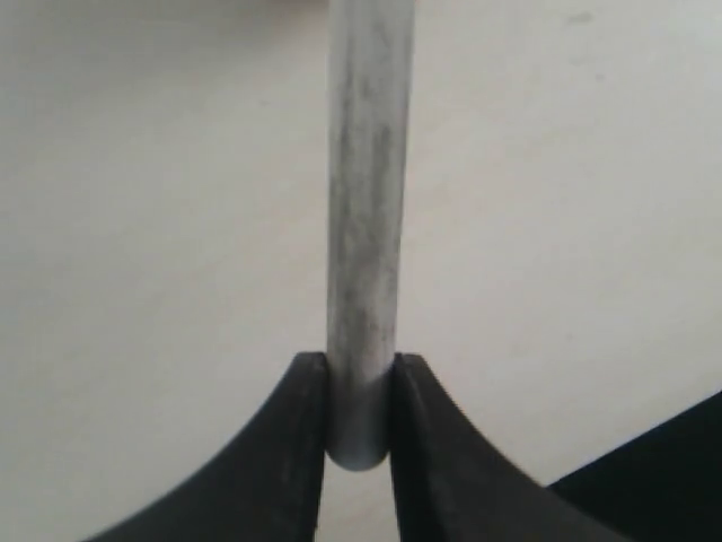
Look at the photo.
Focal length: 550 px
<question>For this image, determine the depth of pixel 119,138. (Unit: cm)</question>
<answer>Around 26.8 centimeters</answer>
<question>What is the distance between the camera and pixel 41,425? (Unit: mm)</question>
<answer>Around 272 millimeters</answer>
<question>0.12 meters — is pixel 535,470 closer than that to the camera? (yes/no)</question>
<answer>No</answer>
